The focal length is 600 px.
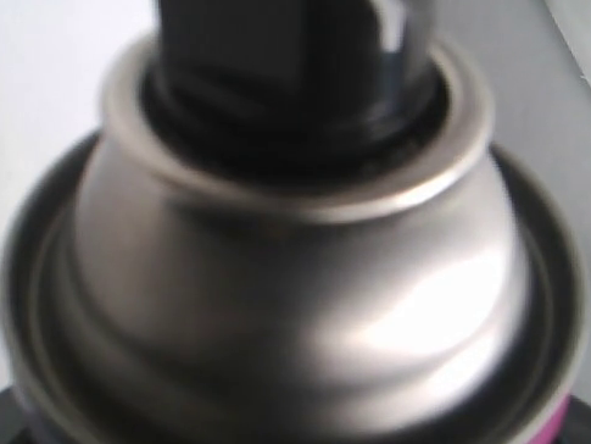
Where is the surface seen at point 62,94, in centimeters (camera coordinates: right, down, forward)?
(-7.8, -4.3, 20.0)

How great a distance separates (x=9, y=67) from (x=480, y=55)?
65.8 cm

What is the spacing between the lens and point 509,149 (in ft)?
2.487

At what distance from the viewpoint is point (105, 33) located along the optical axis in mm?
213

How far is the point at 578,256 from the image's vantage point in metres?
0.756

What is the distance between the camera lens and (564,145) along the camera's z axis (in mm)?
721

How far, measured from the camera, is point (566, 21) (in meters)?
0.674

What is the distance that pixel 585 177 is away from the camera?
720mm

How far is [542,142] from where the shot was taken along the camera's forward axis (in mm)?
734

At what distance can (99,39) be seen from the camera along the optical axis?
21.1 cm

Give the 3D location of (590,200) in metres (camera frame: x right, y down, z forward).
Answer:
(0.347, -0.025, 0.726)

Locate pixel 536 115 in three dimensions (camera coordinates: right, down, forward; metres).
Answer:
(0.286, -0.126, 0.728)

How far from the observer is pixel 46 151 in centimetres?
19.5
